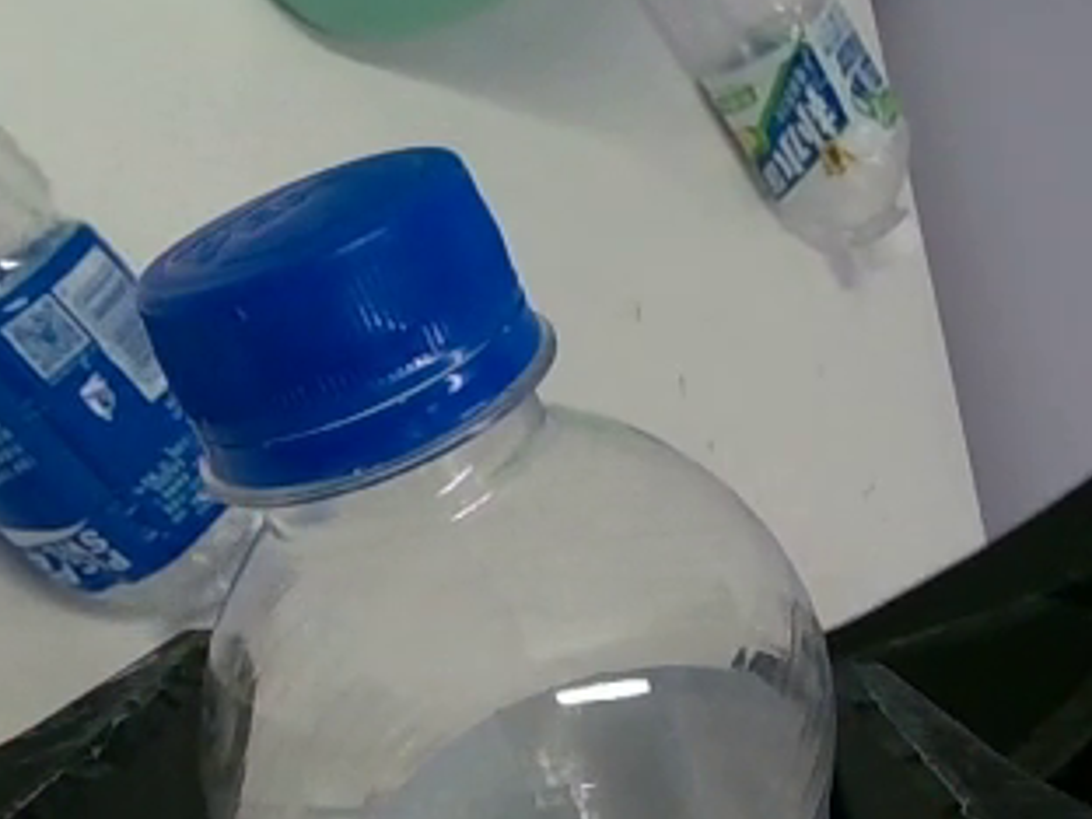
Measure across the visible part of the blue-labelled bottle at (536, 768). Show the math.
True size ≈ 5.4 cm
Edges: (220, 813), (830, 728)
Size in the image = √((830 - 220)² + (813 - 728)²) = 616 px
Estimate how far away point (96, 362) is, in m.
0.301
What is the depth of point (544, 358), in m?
0.116
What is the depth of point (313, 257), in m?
0.100
